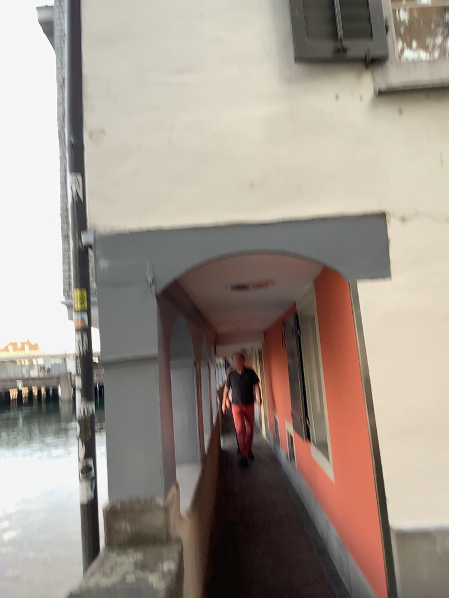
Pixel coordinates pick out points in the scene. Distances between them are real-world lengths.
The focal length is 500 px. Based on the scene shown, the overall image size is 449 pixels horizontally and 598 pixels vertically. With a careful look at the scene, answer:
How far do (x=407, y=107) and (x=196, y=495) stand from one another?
115 inches

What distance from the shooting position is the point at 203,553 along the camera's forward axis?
131 inches

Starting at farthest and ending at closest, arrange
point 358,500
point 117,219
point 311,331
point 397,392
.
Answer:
point 311,331
point 358,500
point 117,219
point 397,392

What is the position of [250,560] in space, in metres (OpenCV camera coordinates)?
(0.20, 2.09, 3.96)

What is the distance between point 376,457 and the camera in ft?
8.52

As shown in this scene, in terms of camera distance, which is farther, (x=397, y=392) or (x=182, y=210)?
(x=182, y=210)

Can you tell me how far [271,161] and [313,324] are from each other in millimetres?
2187

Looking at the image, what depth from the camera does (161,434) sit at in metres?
2.71

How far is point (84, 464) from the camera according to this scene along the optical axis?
2.74 meters

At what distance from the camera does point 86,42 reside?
296 cm

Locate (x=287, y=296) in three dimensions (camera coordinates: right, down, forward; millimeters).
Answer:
(599, -6, 4805)

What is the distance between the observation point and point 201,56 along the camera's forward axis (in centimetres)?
292

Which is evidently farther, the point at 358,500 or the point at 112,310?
the point at 358,500

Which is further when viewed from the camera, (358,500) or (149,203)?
(358,500)

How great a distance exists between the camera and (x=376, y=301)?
2.72m

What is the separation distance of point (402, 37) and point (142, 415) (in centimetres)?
285

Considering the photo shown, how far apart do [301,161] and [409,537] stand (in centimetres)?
207

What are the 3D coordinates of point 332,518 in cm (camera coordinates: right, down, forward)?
(77, 159, 359)

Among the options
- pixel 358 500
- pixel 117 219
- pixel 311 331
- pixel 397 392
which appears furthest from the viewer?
pixel 311 331

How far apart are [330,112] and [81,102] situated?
144 centimetres

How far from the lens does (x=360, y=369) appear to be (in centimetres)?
281

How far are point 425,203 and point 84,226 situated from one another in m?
1.92

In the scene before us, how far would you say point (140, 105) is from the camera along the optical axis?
114 inches
